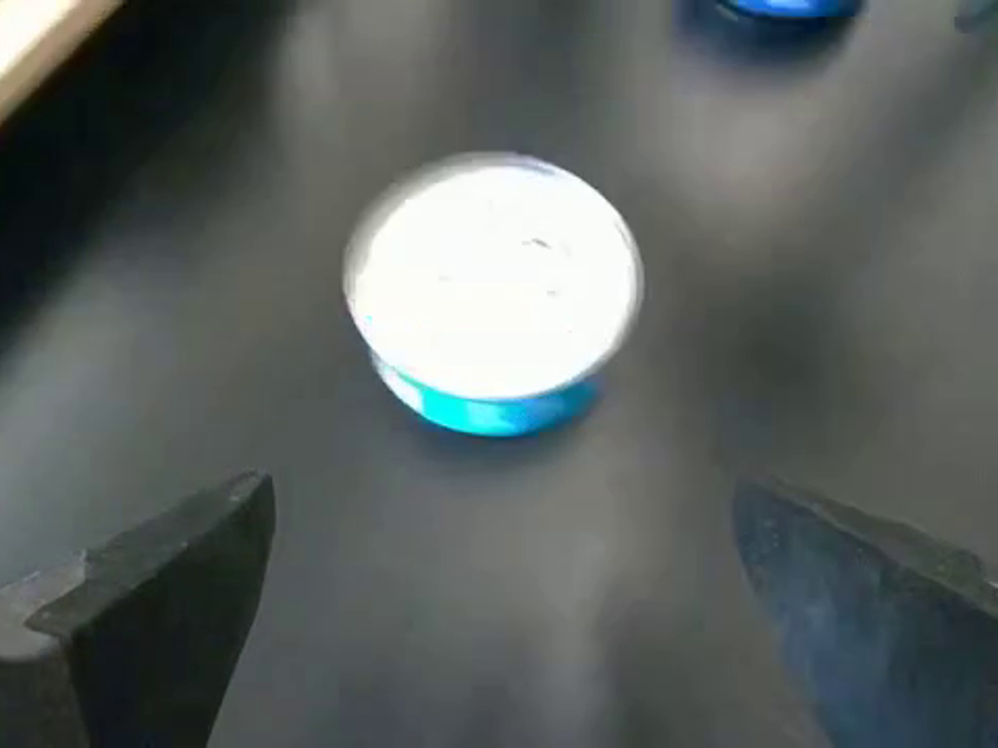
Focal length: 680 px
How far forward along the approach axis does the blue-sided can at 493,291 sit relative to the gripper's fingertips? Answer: Around 9.7 centimeters forward.
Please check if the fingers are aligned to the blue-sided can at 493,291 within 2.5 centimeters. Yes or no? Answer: yes
